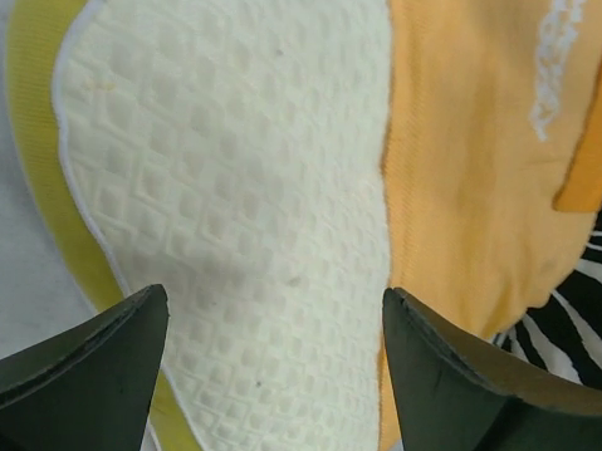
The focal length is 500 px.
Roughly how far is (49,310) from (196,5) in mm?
165

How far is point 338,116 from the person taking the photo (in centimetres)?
23.4

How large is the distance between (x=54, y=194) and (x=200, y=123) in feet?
0.18

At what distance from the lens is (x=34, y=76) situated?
149 mm

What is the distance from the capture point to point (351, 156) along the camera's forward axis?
0.25 meters

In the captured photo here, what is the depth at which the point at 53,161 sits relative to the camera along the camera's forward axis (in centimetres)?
15.6

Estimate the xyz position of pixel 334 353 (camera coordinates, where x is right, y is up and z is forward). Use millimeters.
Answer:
(19, -70, 270)

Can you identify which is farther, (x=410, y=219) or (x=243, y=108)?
(x=410, y=219)

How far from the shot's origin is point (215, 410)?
0.718ft

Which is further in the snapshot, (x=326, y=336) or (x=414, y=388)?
(x=326, y=336)

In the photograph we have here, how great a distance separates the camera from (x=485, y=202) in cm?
36.8

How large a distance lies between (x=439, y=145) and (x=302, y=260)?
5.18 inches

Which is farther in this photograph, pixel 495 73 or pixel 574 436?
pixel 495 73

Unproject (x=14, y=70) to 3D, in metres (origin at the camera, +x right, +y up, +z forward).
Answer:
(-0.088, 0.048, 0.151)

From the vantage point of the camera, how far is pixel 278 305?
0.23 metres

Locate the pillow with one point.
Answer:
(234,171)

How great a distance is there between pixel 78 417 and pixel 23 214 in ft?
0.55

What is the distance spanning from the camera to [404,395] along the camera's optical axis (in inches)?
4.83

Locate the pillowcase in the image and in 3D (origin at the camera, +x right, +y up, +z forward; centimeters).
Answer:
[485,121], at (12.7, 7.2, 34.2)
